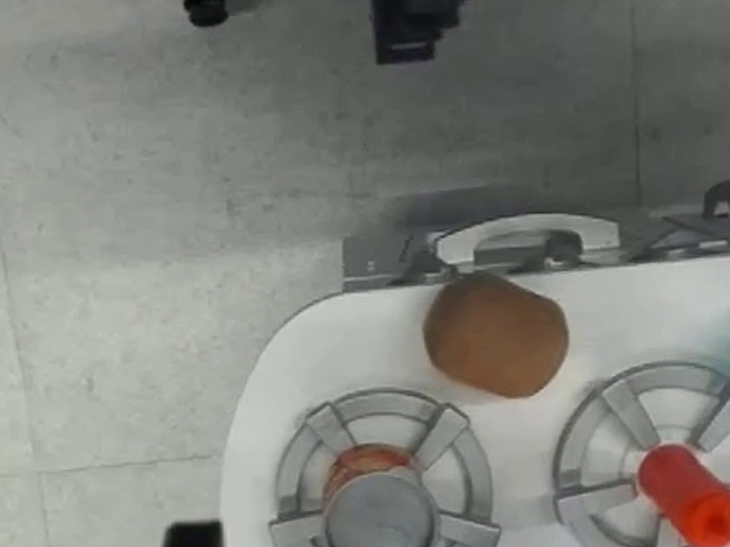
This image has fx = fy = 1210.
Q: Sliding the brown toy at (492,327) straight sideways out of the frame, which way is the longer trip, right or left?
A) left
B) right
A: A)
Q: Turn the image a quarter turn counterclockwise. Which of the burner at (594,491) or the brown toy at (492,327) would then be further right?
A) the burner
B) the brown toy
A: A)
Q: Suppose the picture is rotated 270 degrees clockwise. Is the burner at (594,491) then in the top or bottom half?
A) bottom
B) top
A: B)
